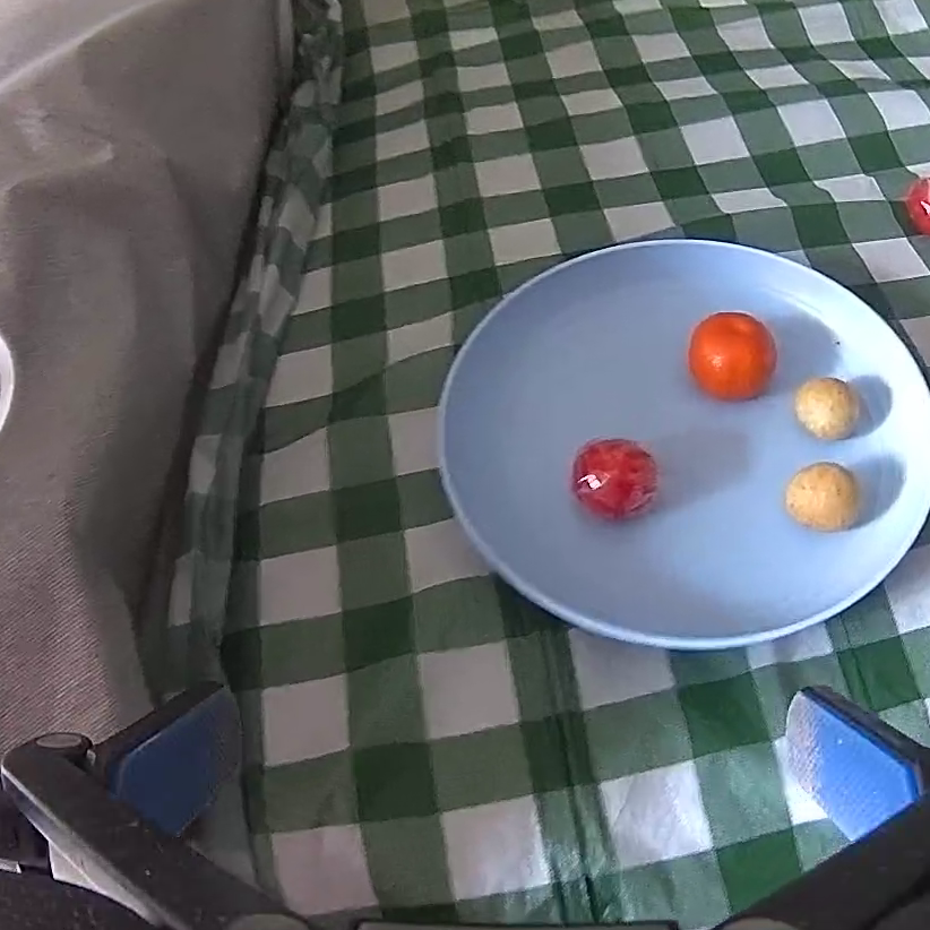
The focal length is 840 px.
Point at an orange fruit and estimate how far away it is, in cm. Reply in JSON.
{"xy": [731, 353], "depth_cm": 33.0}
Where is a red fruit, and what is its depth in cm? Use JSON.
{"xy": [614, 478], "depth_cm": 30.5}
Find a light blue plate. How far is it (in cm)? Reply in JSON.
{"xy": [533, 345], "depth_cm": 36.1}
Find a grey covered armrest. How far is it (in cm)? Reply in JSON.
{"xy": [69, 209], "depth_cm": 28.9}
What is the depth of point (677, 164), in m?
0.446
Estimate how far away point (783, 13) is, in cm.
50.4
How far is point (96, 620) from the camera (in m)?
0.232
